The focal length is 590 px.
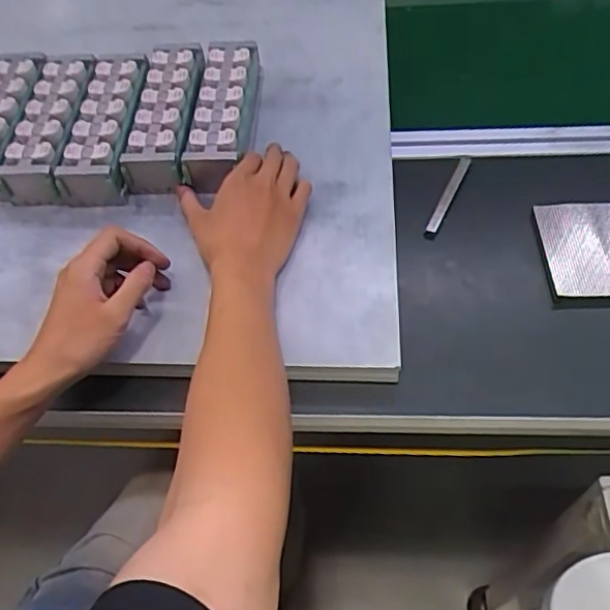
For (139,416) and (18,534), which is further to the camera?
(18,534)

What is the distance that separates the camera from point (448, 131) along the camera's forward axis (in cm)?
64.2

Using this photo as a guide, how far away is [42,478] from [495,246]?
94.5 cm

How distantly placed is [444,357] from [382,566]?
2.305 feet

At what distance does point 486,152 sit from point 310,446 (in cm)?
36.3

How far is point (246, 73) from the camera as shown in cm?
61.8

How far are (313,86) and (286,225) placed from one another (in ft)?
0.693

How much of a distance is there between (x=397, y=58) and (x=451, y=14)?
158 millimetres

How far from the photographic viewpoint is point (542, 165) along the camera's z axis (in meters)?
0.625

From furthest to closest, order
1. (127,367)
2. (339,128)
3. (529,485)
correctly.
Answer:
1. (529,485)
2. (339,128)
3. (127,367)

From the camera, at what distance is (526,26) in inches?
36.64

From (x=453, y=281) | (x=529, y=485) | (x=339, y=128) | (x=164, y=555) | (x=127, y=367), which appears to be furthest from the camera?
(x=529, y=485)

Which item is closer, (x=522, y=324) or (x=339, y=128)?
(x=522, y=324)

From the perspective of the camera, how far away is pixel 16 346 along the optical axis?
50.5 cm

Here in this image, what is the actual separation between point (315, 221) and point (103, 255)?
19.5 centimetres

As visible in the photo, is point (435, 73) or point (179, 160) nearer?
point (179, 160)

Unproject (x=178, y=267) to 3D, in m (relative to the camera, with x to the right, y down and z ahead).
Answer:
(-0.114, -0.034, 0.535)

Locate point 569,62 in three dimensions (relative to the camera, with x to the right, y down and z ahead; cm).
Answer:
(45.5, -41.8, 102.4)

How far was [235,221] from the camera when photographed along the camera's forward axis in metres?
0.515

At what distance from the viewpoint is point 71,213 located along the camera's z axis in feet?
1.946

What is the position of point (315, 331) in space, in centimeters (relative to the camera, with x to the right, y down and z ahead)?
(0.9, 2.2, 50.2)

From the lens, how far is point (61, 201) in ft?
1.946

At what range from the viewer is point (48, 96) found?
24.91 inches
